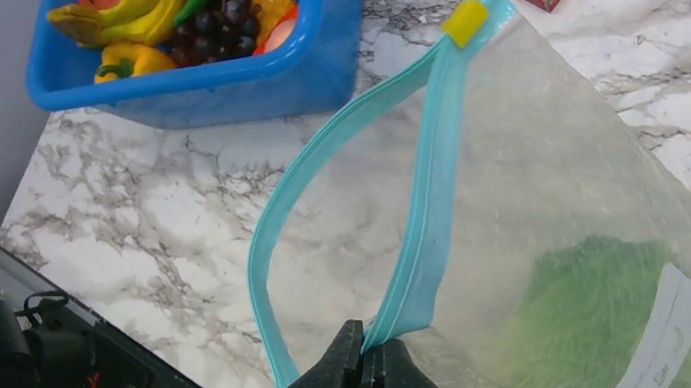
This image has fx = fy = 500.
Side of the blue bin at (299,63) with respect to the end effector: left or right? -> The answer is left.
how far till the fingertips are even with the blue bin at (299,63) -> 27.5 centimetres from the fingertips.
